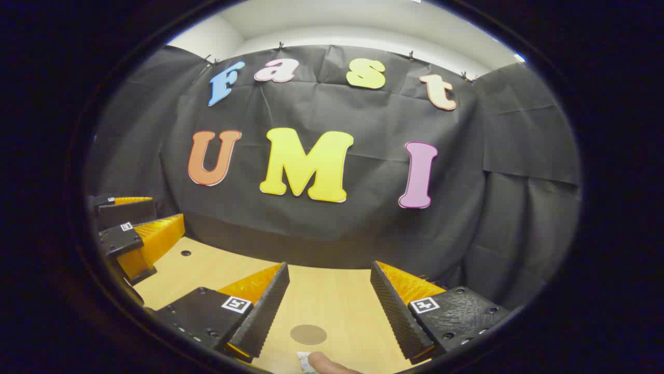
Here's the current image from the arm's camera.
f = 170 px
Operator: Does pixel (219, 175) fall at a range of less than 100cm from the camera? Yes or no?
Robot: Yes.
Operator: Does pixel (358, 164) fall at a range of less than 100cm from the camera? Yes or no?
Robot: Yes.
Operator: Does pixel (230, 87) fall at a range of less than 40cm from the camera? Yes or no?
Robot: No.
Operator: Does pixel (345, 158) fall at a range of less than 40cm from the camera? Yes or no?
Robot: No.
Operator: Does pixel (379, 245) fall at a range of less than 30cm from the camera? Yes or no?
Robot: No.
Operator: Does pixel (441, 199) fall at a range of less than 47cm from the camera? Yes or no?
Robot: No.
